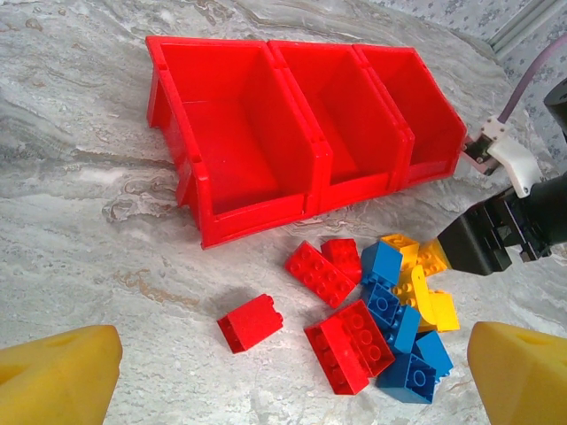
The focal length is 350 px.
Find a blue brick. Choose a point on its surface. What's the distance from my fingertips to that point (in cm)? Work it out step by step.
Where the fingertips would meet: pixel (292, 343), depth ≈ 9.3 cm
Blue brick: pixel (400, 334), depth ≈ 33.0 cm
Forward = object depth − fingertip depth = 33.0 − 9.3 = 23.7 cm
Right of the fingertips ≈ 10.7 cm
Down from the fingertips ≈ 8.1 cm
Total distance = √(forward² + right² + down²) = √(23.7² + 10.7² + 8.1²) = 27.2 cm
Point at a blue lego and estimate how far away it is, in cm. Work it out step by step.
Position in the image: (408, 381)
Opposite edges: (399, 399), (420, 359)
Span in pixels = √((420 − 399)² + (399 − 359)²) = 45 px
Real span ≈ 4.2 cm
Depth = focal length × real span / span in pixels = 350 × 4.2 / 45 = 32.7 cm
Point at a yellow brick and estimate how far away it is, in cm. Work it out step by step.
Position in the image: (406, 245)
Opposite edges: (395, 235), (415, 264)
Span in pixels = √((415 − 395)² + (264 − 235)²) = 35 px
Real span ≈ 4.2 cm
Depth = focal length × real span / span in pixels = 350 × 4.2 / 35 = 42.0 cm
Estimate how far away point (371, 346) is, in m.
0.322
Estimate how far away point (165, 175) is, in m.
0.331
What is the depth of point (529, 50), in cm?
80.8
